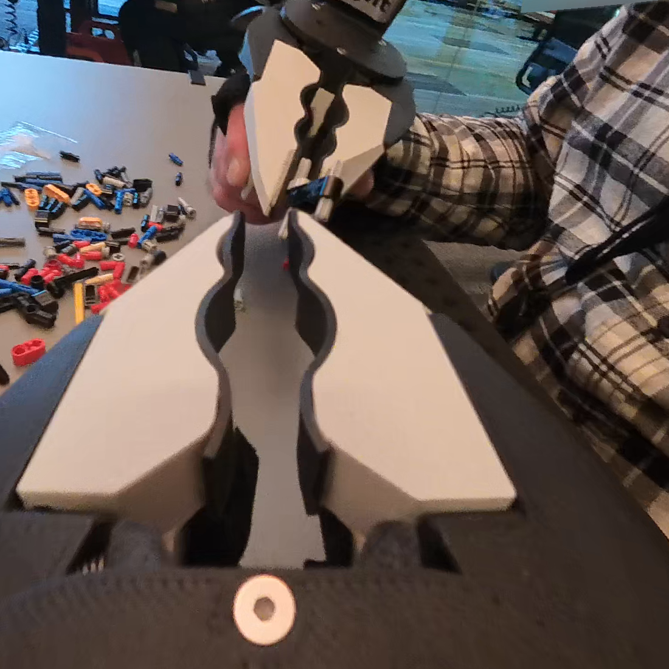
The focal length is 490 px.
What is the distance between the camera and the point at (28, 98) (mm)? 422 mm.
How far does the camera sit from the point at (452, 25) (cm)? 440.0 cm.
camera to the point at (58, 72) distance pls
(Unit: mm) 482 mm.
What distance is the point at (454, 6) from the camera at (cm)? 438.8 cm.
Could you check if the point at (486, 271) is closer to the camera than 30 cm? No.
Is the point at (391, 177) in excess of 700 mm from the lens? No.
